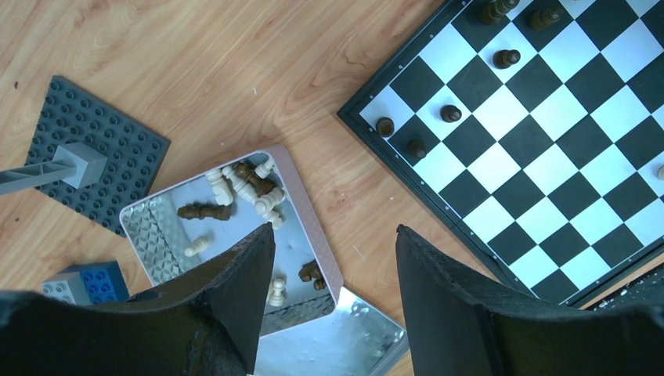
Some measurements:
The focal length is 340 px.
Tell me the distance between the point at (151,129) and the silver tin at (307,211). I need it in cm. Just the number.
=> 18.6
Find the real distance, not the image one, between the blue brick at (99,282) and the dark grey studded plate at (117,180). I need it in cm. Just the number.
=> 12.5
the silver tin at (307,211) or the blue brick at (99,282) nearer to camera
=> silver tin
